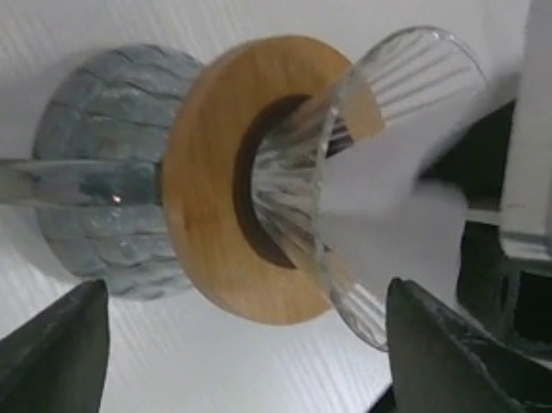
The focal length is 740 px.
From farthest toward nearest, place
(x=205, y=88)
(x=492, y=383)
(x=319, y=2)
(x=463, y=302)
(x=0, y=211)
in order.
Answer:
(x=319, y=2)
(x=0, y=211)
(x=205, y=88)
(x=463, y=302)
(x=492, y=383)

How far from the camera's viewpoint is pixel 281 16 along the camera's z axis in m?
0.391

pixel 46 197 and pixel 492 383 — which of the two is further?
pixel 46 197

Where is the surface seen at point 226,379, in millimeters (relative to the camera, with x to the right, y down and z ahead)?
(-26, 90, 383)

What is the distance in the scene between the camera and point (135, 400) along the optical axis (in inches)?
13.53

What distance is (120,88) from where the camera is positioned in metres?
0.298

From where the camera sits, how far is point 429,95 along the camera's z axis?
0.797 ft

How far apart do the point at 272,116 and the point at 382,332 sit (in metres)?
0.083

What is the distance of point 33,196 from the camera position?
0.809ft

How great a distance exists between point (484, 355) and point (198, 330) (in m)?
0.276

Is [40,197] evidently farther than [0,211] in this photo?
No

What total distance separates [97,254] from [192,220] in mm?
84

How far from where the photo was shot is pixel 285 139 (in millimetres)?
236

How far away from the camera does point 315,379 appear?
43.0 centimetres

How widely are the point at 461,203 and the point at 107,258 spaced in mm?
169

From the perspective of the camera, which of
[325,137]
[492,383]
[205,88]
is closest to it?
[492,383]

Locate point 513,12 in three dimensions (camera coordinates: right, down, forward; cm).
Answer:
(17.5, -14.4, 55.1)

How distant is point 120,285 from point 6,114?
0.086 metres

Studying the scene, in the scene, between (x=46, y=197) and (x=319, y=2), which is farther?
(x=319, y=2)

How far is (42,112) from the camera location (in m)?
0.302

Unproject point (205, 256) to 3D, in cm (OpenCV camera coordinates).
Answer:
(-2.2, 1.6, 23.6)

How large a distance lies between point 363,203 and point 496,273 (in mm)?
49

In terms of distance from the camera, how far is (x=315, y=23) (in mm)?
409
